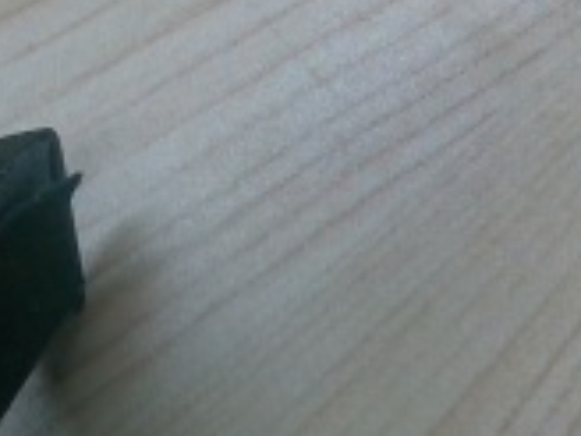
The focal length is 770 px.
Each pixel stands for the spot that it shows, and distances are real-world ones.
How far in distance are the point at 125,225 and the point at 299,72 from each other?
0.031m

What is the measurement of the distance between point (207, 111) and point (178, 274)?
23 mm

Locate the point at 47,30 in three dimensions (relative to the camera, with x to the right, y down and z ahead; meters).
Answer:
(-0.035, -0.028, 0.116)

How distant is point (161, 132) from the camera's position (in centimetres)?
10.9

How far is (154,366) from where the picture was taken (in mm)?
99

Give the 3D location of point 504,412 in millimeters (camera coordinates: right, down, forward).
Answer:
(26, 23, 91)

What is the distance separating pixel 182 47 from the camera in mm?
112

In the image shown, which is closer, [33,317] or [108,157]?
[33,317]

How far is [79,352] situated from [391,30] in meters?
0.060

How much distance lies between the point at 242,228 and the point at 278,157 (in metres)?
0.011

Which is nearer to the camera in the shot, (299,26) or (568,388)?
(568,388)

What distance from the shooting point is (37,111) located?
11.2cm

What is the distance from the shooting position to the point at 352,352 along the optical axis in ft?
0.314

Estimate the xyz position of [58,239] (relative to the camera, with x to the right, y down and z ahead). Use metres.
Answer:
(-0.024, 0.002, 0.086)

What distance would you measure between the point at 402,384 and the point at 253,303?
0.070 feet

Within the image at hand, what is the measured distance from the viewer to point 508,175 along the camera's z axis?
0.100 meters

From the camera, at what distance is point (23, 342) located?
0.081 meters

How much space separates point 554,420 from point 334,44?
58 millimetres

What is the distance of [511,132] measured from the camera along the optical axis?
0.102 meters

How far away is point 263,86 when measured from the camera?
10.9cm
